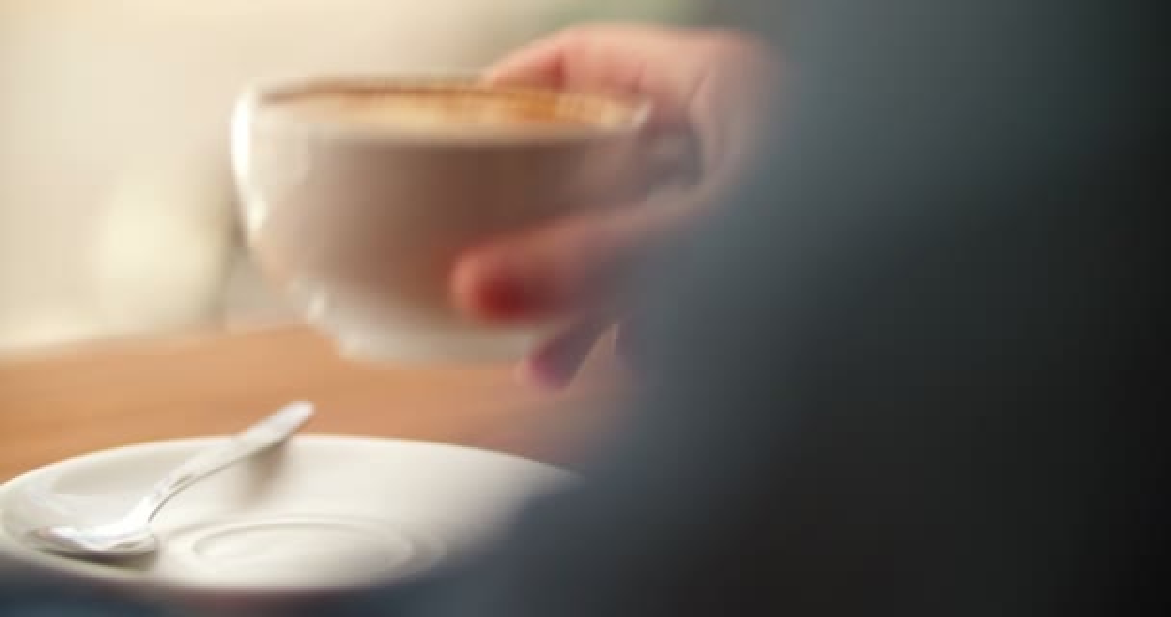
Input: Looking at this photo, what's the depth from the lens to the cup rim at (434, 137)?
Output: About 0.537 metres
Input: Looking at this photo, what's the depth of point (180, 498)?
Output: About 0.676 metres
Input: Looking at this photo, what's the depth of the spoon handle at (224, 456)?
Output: About 0.689 metres
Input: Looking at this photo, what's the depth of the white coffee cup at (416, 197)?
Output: About 0.538 metres
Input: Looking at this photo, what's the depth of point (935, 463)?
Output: About 0.539 metres
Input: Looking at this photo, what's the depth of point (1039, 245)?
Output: About 0.542 metres
